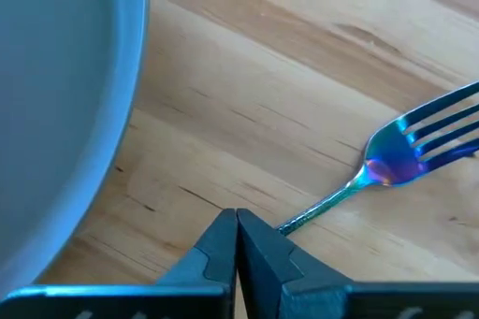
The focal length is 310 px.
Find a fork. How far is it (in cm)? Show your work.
Pixel: (394, 165)
Edges: (380, 129), (403, 183)
Span in pixels = sqrt((403 - 380)^2 + (183 - 129)^2) = 59 px
Actual span ≈ 2.3 cm
Distance from the camera = focal length * actual span / span in pixels = 310 * 2.3 / 59 = 12.1 cm
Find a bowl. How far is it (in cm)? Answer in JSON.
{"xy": [32, 60], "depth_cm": 11.9}
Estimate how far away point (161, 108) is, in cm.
12.1
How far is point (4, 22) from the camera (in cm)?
11.8
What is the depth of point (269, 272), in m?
0.065
